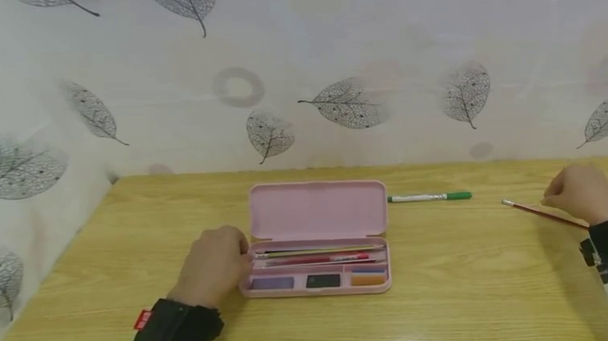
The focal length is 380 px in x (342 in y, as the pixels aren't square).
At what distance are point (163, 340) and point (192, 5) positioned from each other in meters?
0.433

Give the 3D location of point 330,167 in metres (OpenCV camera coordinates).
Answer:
(0.050, -0.005, 0.710)

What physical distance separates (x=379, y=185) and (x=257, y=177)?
253mm

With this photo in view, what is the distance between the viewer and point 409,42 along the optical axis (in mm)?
506

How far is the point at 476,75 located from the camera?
527 mm

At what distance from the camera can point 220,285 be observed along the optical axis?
440mm

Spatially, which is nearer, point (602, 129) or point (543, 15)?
point (543, 15)

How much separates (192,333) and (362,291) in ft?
0.675

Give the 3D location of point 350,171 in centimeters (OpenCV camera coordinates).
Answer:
(8.6, 0.2, 69.8)

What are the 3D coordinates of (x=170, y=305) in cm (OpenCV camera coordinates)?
(-13.0, 15.1, 41.7)

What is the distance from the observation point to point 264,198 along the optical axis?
584 mm

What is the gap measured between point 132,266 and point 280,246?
208 mm

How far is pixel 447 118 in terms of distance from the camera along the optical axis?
1.931ft

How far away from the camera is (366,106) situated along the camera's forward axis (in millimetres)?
599

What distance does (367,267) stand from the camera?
20.36 inches

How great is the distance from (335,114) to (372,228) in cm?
21.2

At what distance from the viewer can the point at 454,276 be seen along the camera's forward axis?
0.493 m

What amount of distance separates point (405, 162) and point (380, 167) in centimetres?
4.8

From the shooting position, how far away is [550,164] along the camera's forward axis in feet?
2.027
